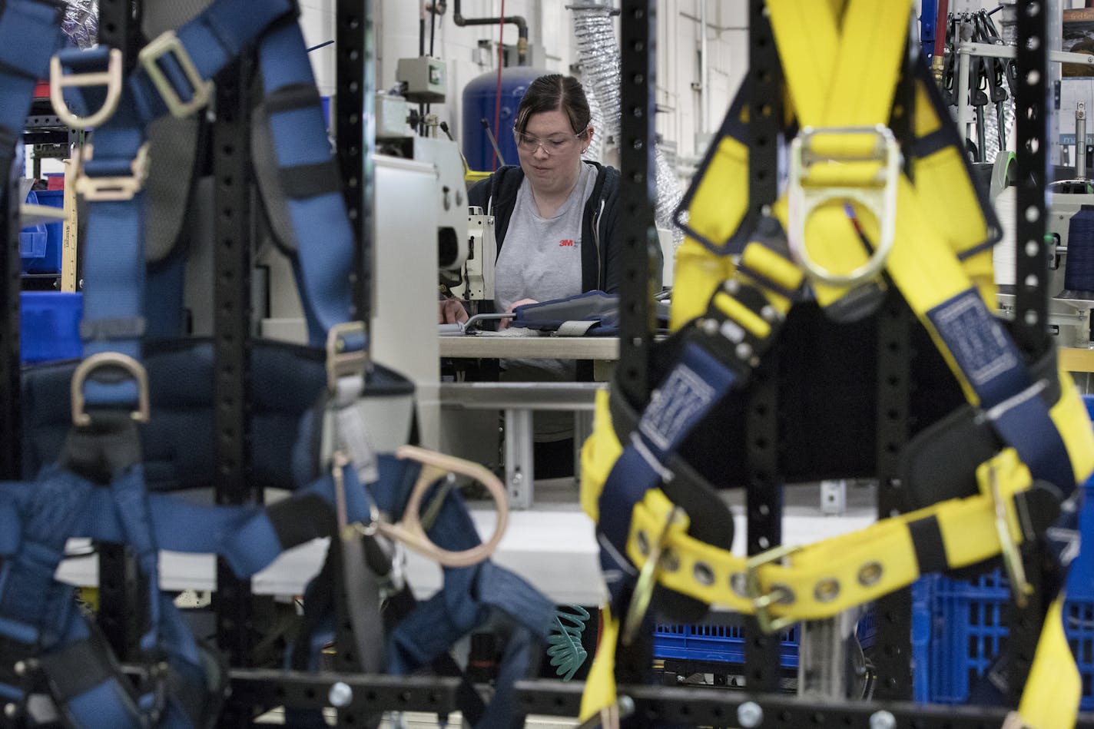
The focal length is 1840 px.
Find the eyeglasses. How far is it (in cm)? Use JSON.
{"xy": [546, 142], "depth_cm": 377.5}
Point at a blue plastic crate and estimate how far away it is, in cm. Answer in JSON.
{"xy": [732, 641], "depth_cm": 293.8}
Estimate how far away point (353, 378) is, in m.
2.131
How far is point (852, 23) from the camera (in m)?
2.016
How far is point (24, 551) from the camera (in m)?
2.133
